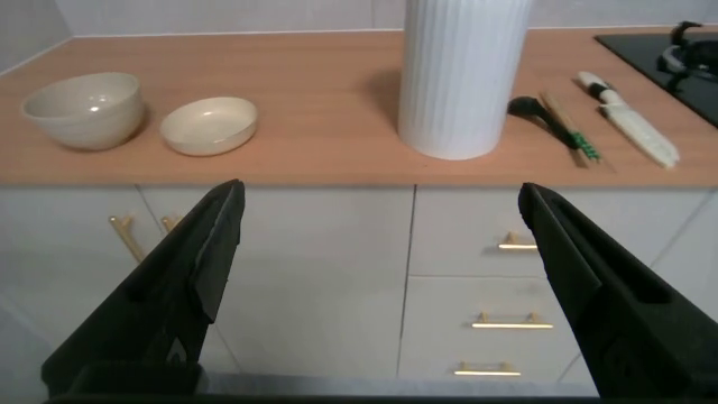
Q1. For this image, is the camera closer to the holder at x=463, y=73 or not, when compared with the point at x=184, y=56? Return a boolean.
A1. True

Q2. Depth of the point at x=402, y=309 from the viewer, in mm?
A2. 710 mm.

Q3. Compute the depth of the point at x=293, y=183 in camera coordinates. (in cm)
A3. 46.3 cm.

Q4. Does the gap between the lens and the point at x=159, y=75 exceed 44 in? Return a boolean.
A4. False

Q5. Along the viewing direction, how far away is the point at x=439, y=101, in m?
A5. I'd say 0.412 m.

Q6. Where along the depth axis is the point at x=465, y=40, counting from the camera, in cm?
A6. Maybe 36.2 cm.

